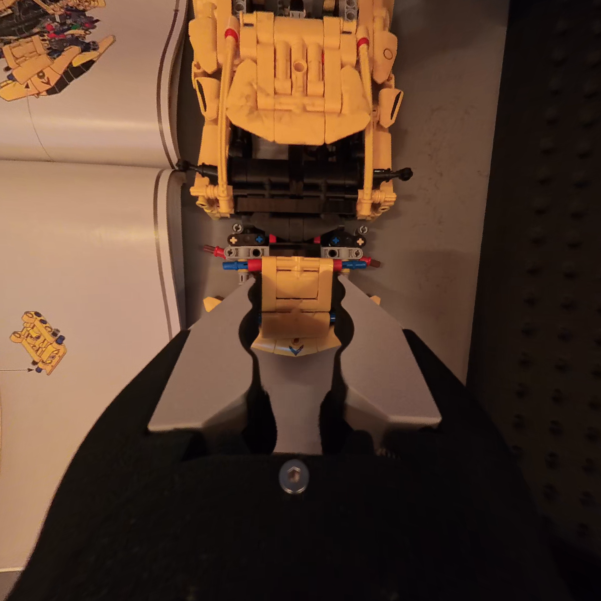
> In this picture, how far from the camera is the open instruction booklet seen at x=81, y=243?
Roughly 0.150 m.
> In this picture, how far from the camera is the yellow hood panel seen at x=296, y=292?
Roughly 0.146 m.
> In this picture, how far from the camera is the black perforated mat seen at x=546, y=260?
Roughly 0.176 m.
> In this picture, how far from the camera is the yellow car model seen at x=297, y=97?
Roughly 0.119 m.
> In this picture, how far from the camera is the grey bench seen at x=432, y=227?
Roughly 0.193 m.
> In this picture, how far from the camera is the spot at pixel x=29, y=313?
Roughly 0.156 m.
